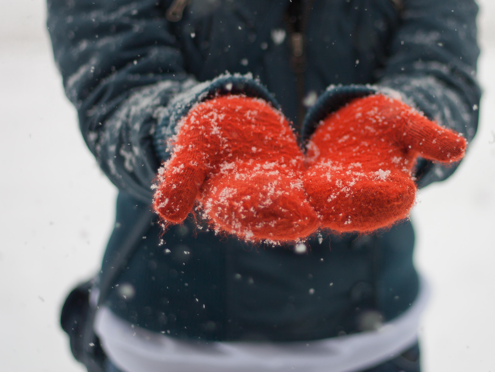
How far from the camera would you say the red knitted mitten near (237, 172) is? Round it. Reply in plain English.
=> 44 cm, roughly.
How far from the camera would you say the mitten thumb near (432, 139) is? Round it. Reply in plain English.
=> 46 cm, roughly.
How far from the camera would you say the surface at (146, 225) is? Round it. Reply in plain English.
=> 60 cm, roughly.
